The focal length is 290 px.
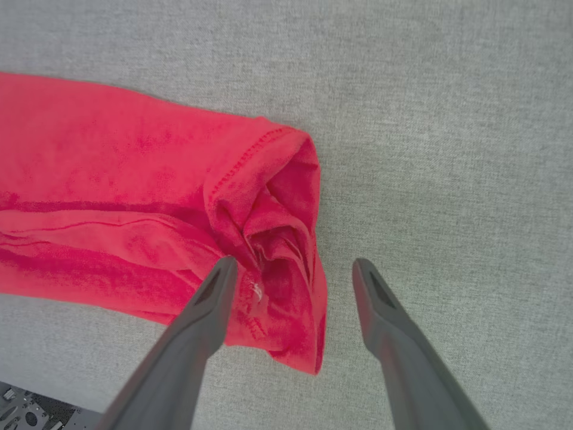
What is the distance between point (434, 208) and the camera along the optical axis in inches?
5.84

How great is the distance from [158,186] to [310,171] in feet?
0.273

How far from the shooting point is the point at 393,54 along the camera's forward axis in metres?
0.147

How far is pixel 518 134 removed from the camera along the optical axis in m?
0.141

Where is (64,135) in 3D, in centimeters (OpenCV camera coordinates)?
(-12.7, -4.5, 16.6)

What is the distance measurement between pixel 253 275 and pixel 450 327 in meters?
0.107

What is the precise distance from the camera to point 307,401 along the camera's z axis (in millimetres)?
171

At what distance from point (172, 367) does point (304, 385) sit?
0.424 ft

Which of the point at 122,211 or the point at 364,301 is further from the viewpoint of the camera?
the point at 122,211

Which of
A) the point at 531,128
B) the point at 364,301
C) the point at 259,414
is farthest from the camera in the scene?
the point at 259,414

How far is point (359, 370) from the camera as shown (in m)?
0.163

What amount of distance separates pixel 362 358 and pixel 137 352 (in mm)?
140

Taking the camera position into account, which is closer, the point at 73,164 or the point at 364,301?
the point at 364,301

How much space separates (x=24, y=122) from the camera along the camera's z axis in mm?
169

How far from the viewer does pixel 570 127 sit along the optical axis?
0.454ft

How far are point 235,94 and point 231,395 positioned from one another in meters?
0.176

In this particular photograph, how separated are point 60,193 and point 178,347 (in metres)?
0.154

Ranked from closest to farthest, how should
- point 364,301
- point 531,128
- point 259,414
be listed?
1. point 364,301
2. point 531,128
3. point 259,414

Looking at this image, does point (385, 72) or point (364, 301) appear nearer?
point (364, 301)

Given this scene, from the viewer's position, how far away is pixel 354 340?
0.529 ft

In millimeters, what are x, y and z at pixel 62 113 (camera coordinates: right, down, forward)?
(-127, -58, 165)

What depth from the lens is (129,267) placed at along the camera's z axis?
0.554 ft

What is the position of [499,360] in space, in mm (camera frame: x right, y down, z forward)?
(113, 77, 151)
